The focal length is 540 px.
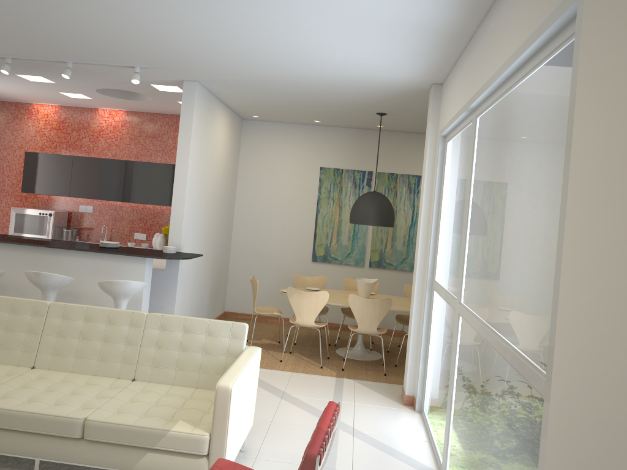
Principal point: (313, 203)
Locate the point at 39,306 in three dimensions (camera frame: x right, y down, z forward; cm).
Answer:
(-213, 81, 421)

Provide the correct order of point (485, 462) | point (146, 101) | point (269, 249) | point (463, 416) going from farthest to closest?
point (269, 249) > point (146, 101) > point (463, 416) > point (485, 462)

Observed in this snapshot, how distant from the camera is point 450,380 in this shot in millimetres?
3869

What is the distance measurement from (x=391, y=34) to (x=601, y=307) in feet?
9.83

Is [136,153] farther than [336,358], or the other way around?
[136,153]

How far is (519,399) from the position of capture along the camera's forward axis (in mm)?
2367

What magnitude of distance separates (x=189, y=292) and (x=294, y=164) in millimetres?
2867

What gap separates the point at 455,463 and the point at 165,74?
4801mm

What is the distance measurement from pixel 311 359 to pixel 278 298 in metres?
2.03

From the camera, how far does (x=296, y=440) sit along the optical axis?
4.28 metres

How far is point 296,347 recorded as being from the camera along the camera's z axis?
7218 mm

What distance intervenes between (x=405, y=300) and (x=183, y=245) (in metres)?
3.07

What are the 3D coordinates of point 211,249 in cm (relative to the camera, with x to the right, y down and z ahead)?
(-142, 65, 754)

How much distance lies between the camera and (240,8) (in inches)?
151

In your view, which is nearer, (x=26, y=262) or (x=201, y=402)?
(x=201, y=402)

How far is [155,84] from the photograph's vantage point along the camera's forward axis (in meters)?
6.65

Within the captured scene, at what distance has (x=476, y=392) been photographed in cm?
314

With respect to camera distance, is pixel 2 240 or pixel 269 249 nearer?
pixel 2 240

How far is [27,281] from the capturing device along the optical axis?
5.71 metres

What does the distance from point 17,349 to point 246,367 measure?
1.87 meters

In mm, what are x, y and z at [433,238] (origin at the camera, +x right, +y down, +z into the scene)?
(1152, 339, 5191)

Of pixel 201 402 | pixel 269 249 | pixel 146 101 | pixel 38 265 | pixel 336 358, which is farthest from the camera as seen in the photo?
pixel 269 249

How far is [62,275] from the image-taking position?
5.68 meters
